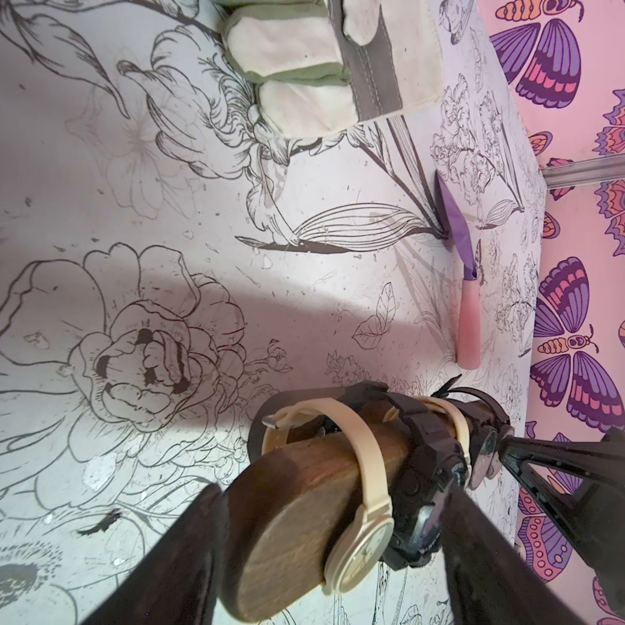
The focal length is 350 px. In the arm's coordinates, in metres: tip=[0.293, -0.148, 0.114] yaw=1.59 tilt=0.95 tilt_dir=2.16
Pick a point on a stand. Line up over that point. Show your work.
Stand: at (302, 514)
Where the gripper would land: (282, 477)
Offset right in the image ~ 0.005 m
Offset up in the image ~ -0.011 m
Image right, in the arm's axes = (cos(yaw), sin(yaw)) = (cos(1.59), sin(1.59)) = (-0.019, 1.000)
Image up, in the arm's axes = (-sin(yaw), cos(yaw)) = (-1.000, -0.019)
Move = offset right * image right + offset up * image up = 0.005 * (-0.019, 1.000) + (-0.011) * (-1.000, -0.019) = (0.011, 0.005) m
Target = tip + move = (0.293, -0.148) + (0.011, 0.005) = (0.304, -0.143) m
Distance to move = sqrt(0.011**2 + 0.005**2) = 0.012 m
Lined up before the move (within 0.02 m)? 0.012 < 0.02, so yes
